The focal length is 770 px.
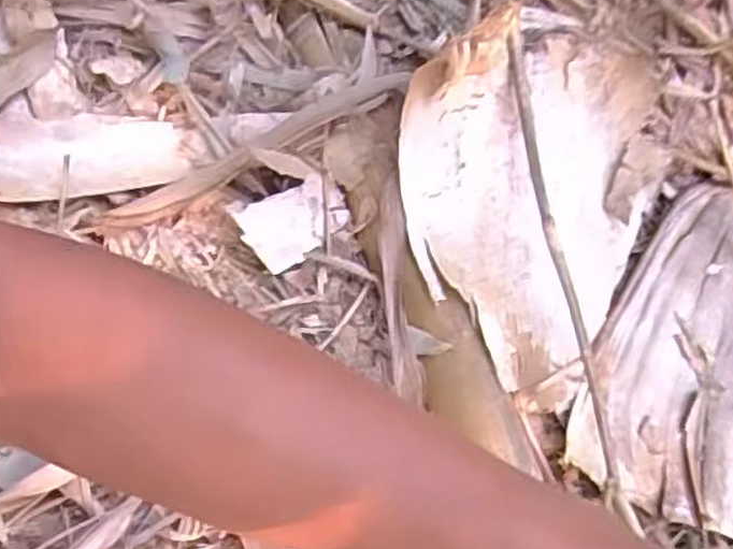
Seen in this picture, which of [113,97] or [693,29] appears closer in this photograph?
[113,97]

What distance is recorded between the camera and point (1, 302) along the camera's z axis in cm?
24.9

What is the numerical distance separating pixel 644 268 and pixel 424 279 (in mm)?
264

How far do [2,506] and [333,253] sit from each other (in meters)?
0.328

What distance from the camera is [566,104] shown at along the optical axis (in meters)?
0.781

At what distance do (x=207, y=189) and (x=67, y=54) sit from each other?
0.185m

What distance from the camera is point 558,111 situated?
782mm

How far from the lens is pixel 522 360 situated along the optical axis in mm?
682

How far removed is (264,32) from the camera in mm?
741

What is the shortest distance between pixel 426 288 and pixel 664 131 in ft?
1.245

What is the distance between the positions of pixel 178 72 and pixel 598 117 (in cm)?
41.0

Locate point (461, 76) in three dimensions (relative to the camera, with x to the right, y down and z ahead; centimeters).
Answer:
(8.4, -17.5, 69.0)

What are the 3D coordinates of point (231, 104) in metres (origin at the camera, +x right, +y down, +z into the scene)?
(-0.125, -0.157, 0.718)

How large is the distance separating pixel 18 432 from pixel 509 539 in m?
0.170

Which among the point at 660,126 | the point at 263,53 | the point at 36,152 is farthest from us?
the point at 660,126

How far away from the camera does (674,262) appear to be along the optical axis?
0.789 meters

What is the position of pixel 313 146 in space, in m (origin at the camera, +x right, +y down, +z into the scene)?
(-0.048, -0.114, 0.690)

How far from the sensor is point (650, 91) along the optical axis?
76.8cm

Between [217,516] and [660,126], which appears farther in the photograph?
[660,126]

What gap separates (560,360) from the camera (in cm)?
70.2

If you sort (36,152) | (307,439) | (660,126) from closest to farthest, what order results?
(307,439)
(36,152)
(660,126)

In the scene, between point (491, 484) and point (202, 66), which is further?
point (202, 66)

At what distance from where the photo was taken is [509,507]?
0.246 metres
